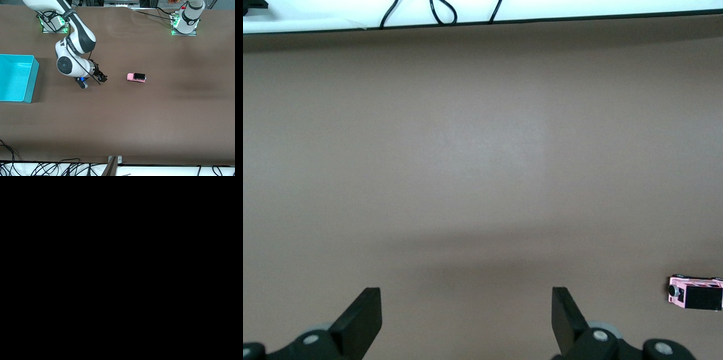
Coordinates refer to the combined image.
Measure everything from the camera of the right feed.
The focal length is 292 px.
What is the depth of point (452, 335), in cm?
57.9
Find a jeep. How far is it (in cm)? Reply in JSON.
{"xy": [695, 292], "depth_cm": 53.3}
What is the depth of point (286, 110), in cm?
58.0
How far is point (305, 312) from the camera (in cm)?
57.8
